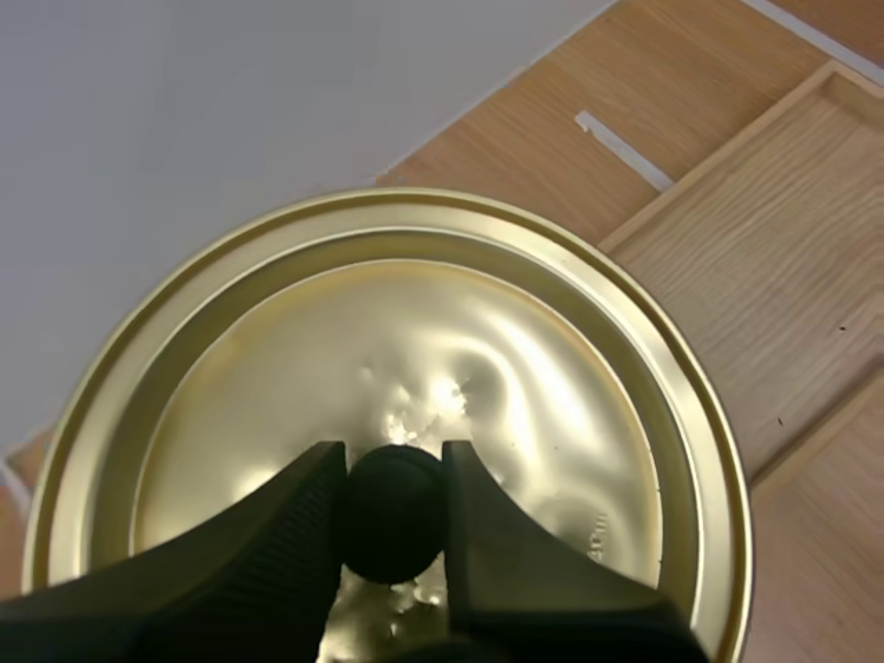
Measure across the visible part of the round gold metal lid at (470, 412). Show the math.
Real size ≈ 16.2 cm
Opposite edges: (89, 375), (731, 439)
Size in the image = √((731 − 89)² + (439 − 375)²) = 645 px
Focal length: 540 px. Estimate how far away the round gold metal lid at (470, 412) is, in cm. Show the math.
Distance from the camera = focal length × real size ÷ size in the image = 540 × 16.2 ÷ 645 = 13.6 cm
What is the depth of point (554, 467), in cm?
14.0
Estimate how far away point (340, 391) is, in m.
0.15
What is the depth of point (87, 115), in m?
0.44
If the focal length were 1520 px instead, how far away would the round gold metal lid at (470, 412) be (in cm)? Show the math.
Distance from the camera = focal length × real size ÷ size in the image = 1520 × 16.2 ÷ 645 = 38.2 cm
